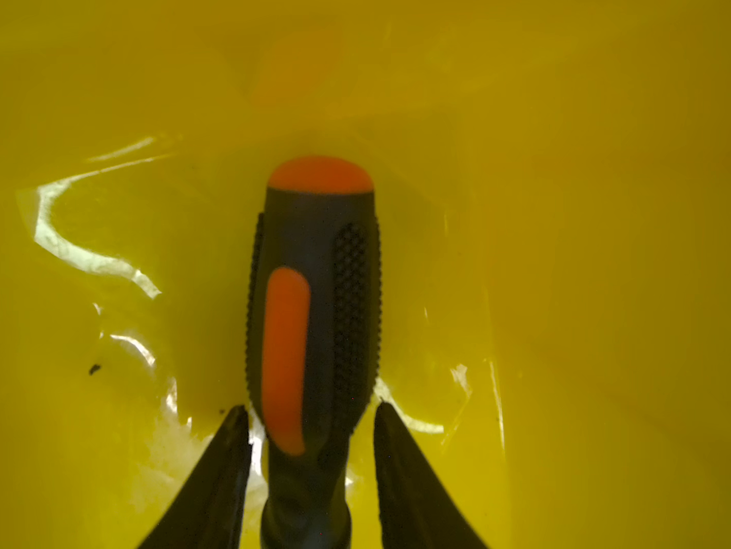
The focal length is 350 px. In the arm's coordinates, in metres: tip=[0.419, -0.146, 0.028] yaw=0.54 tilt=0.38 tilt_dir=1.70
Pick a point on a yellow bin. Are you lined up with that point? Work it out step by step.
Yellow bin: at (115, 149)
Going straight down, the gripper lands at: (312, 430)
Offset right in the image ≈ -0.047 m
Offset up in the image ≈ 0.070 m
Image right, in the arm's axes = (cos(yaw), sin(yaw)) = (cos(0.54), sin(0.54)) = (0.858, 0.514)
Image up, in the arm's axes = (-sin(yaw), cos(yaw)) = (-0.514, 0.858)
Move = offset right · image right + offset up · image up = -0.047 · (0.858, 0.514) + 0.070 · (-0.514, 0.858) = (-0.076, 0.036) m
Goal = tip + move = (0.419, -0.146) + (-0.076, 0.036) = (0.343, -0.110) m
Distance to move = √((-0.076)² + 0.036²) = 0.084 m
Lined up (within 0.02 m)? 0.084 ≥ 0.02, so no
